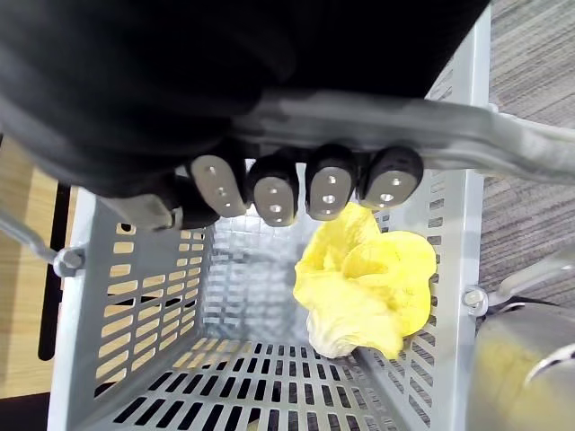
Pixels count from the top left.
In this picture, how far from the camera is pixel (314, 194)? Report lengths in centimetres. 8.6
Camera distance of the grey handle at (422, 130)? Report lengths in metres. 0.065
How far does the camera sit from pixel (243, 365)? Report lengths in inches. 10.6
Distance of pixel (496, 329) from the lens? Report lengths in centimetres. 12.4
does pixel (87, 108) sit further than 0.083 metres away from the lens no
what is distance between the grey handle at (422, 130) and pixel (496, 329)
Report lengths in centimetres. 11.3
